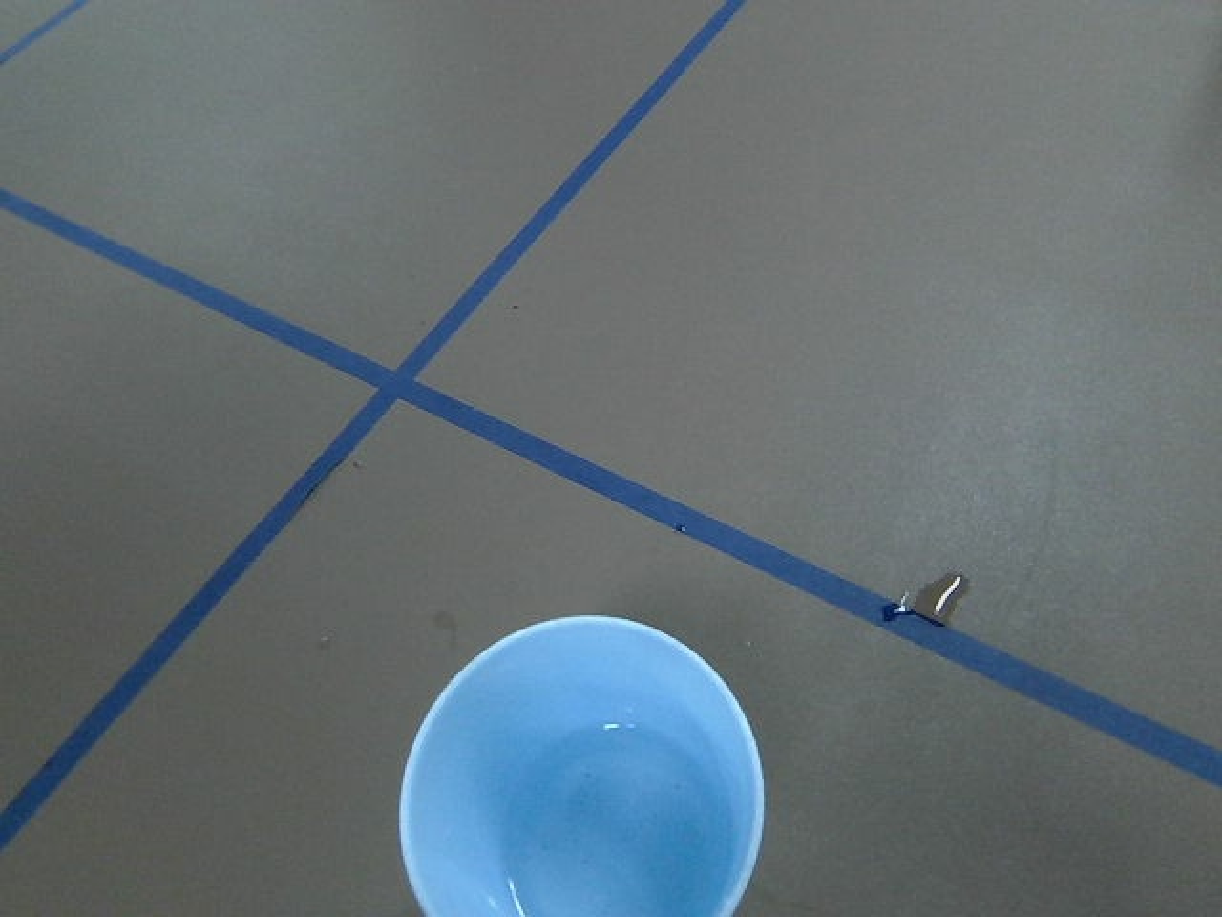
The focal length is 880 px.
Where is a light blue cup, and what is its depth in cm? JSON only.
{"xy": [583, 782], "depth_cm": 25.2}
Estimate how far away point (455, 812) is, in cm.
21.2
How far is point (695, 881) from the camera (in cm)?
23.6
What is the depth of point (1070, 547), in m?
0.29
